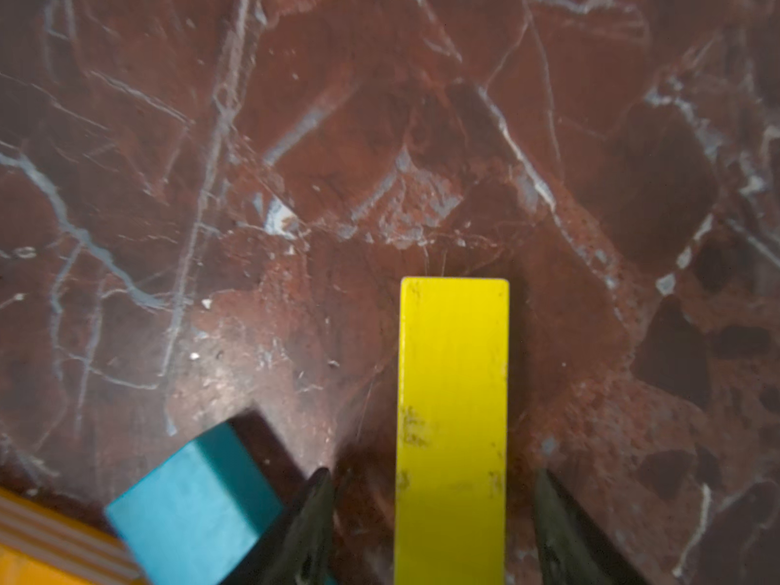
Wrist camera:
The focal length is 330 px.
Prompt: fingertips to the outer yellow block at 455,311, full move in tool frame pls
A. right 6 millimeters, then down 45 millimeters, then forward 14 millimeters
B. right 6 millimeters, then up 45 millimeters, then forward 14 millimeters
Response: B. right 6 millimeters, then up 45 millimeters, then forward 14 millimeters

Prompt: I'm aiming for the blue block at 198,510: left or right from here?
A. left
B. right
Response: A. left

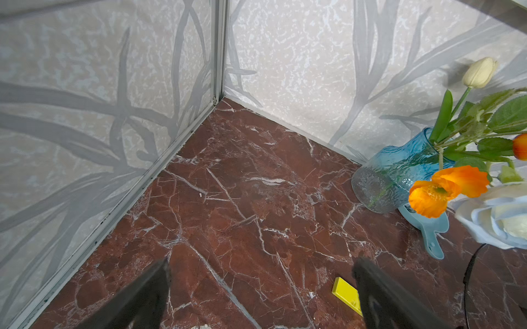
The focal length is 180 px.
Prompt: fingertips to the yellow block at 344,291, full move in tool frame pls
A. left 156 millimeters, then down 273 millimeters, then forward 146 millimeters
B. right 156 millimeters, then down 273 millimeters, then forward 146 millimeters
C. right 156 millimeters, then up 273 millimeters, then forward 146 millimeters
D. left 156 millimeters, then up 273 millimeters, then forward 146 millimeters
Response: B. right 156 millimeters, then down 273 millimeters, then forward 146 millimeters

